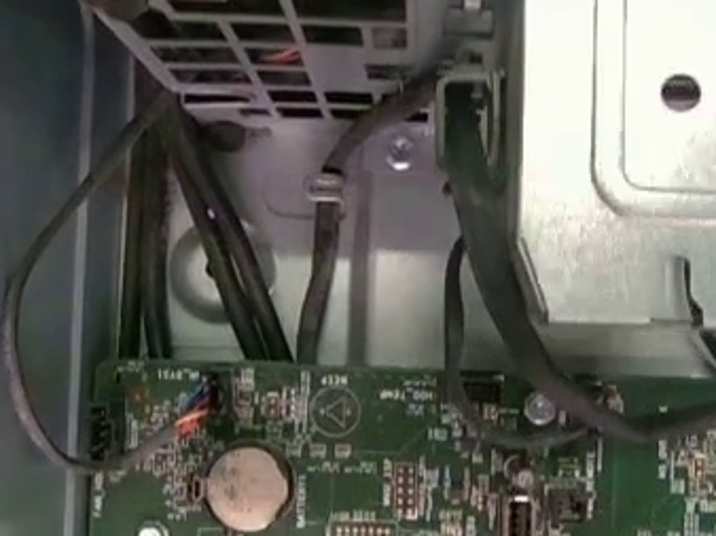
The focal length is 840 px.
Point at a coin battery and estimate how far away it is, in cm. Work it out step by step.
Pixel: (246, 484)
Edges: (220, 523), (273, 451)
Apparent size = √((273 - 220)² + (523 - 451)²) = 89 px
True size ≈ 2.2 cm
Distance = focal length × true size / apparent size = 840 × 2.2 / 89 = 20.8 cm
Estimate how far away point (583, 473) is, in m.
0.209
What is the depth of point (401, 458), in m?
0.209
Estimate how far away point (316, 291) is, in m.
0.223
